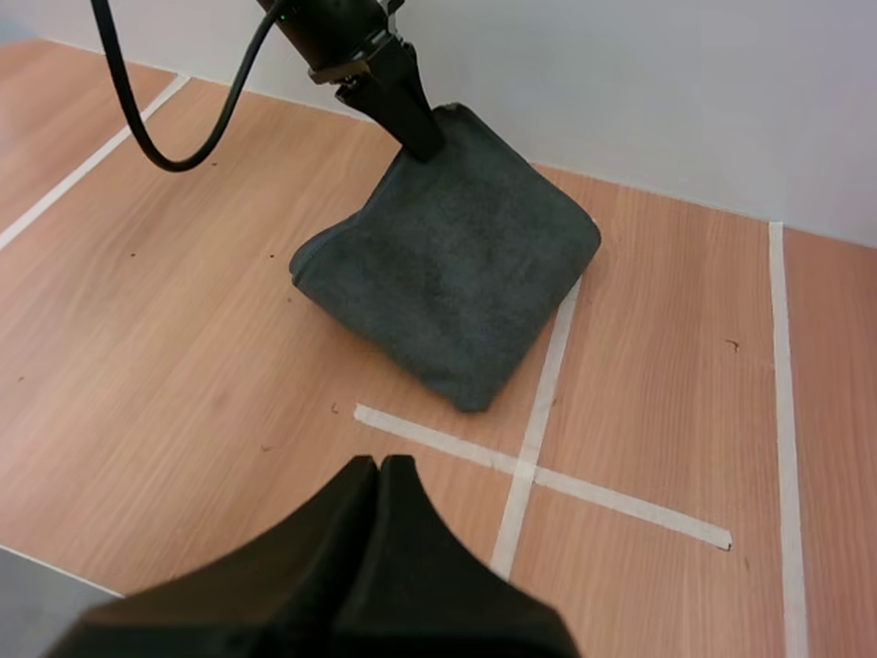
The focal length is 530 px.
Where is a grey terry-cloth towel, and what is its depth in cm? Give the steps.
Location: (461, 254)
Opposite edges: (374, 190), (538, 334)
Span in pixels = sqrt((538 - 374)^2 + (334 - 190)^2) = 218 px
Actual span ≈ 15.0 cm
Depth = focal length * actual span / span in pixels = 530 * 15.0 / 218 = 36.5 cm
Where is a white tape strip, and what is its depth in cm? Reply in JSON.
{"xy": [787, 448], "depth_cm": 35.4}
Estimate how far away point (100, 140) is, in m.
0.499
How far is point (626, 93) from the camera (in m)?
0.433
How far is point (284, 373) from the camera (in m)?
0.369
